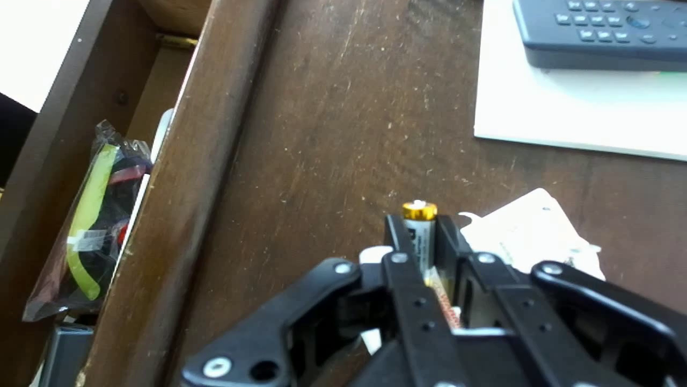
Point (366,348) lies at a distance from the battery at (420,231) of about 3.6 inches.
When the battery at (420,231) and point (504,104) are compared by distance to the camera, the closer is the battery at (420,231).
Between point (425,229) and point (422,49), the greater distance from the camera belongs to point (422,49).
